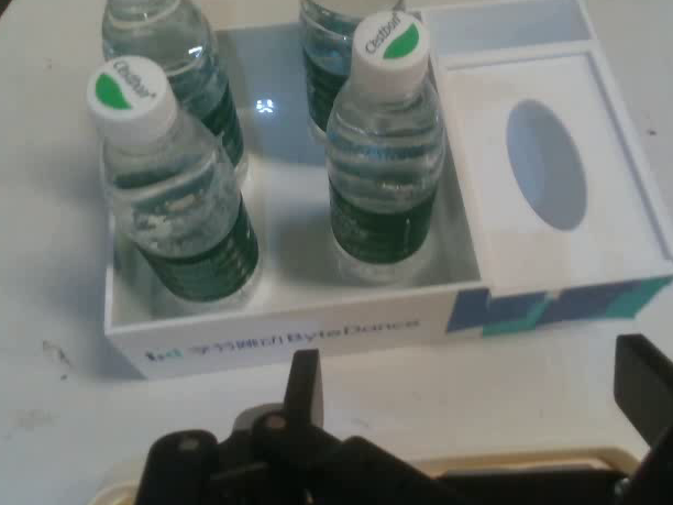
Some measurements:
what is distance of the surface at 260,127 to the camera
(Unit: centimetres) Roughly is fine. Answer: Maybe 47 centimeters.
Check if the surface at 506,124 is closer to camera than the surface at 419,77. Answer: No
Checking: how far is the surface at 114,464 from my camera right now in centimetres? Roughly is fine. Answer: Estimated at 37 centimeters.
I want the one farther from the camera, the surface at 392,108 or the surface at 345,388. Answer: the surface at 345,388
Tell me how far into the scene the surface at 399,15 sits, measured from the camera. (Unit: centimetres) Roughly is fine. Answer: Roughly 28 centimeters from the viewpoint.
